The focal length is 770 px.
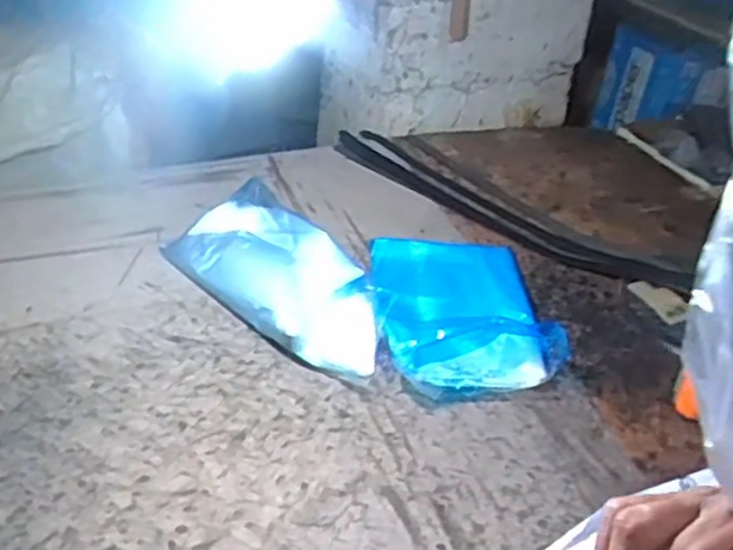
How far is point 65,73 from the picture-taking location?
1.41m

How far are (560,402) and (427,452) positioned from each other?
0.20 metres

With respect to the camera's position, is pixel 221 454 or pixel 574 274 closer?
pixel 221 454

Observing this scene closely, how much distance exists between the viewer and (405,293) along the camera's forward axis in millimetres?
1114

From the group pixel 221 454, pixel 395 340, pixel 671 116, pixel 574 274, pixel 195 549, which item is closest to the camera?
pixel 195 549

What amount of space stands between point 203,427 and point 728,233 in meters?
0.79

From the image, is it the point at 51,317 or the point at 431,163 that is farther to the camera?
the point at 431,163

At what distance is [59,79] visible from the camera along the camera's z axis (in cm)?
140.8

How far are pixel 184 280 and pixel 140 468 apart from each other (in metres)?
0.35

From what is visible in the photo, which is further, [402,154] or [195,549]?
[402,154]

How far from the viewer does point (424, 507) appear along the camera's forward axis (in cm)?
83.4

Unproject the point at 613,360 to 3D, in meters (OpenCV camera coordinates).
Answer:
(0.341, 0.118, 1.058)

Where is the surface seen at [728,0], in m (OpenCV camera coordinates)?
(0.752, -0.569, 1.589)

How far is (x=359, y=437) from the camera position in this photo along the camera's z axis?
913 mm

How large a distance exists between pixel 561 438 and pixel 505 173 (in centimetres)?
69.3

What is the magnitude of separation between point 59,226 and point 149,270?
20.9 centimetres

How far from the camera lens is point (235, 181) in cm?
138.5

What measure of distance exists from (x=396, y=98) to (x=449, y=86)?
0.12 meters

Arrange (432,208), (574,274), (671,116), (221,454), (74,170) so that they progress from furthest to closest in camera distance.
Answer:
(671,116) > (74,170) > (432,208) > (574,274) > (221,454)

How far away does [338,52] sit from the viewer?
58.75 inches

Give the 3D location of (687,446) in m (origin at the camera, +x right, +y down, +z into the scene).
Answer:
(0.393, 0.210, 0.937)

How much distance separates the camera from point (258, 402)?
0.95 m

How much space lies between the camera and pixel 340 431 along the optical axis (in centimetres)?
92.2
